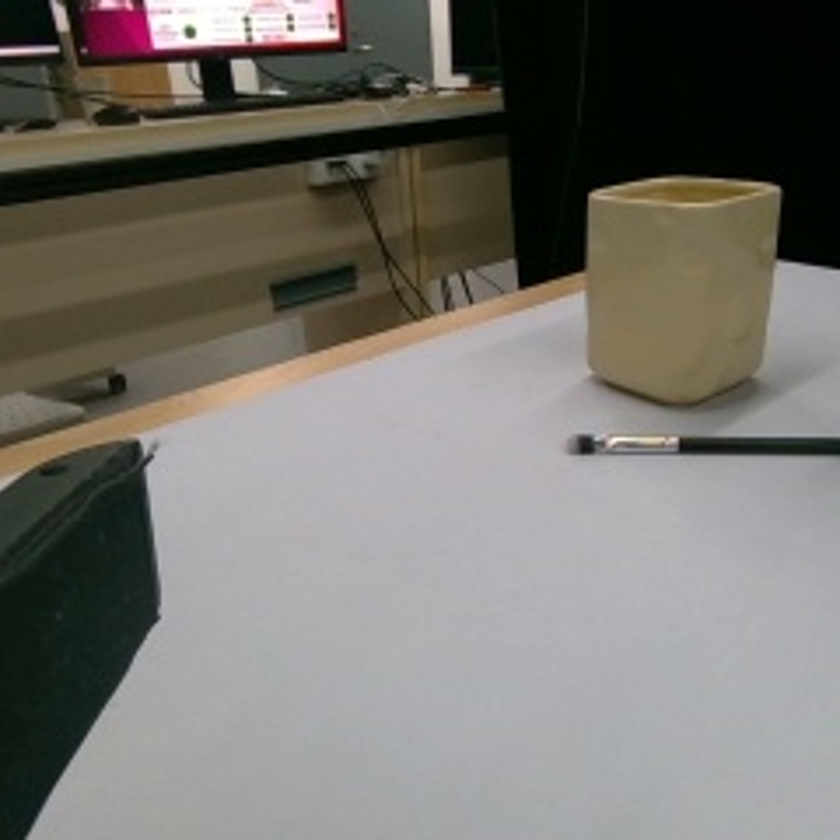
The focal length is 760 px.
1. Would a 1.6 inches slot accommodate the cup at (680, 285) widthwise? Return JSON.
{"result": false}
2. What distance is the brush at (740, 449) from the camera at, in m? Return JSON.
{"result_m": 0.365}
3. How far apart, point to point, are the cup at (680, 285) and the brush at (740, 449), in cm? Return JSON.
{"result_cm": 8.7}
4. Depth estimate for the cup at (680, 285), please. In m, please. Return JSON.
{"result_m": 0.382}
